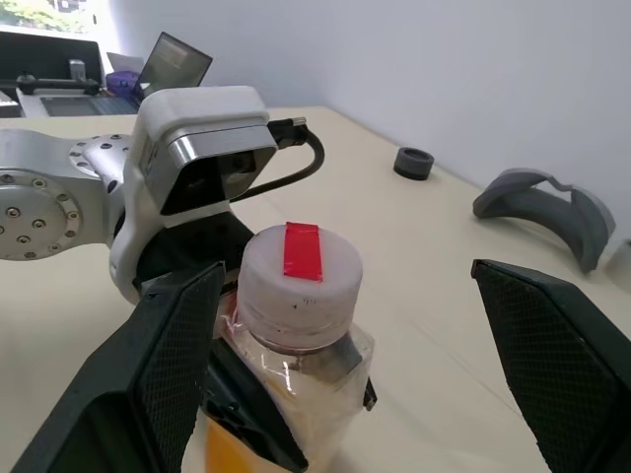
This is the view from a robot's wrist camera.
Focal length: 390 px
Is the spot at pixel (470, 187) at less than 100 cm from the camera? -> Yes.
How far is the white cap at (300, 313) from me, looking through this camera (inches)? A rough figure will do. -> The depth is 4 in.
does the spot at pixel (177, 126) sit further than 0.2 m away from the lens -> No.
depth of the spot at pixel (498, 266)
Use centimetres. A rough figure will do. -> Roughly 9 cm.
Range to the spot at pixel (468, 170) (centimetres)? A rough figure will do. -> Around 72 cm.
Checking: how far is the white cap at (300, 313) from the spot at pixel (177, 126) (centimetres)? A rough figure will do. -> ~7 cm
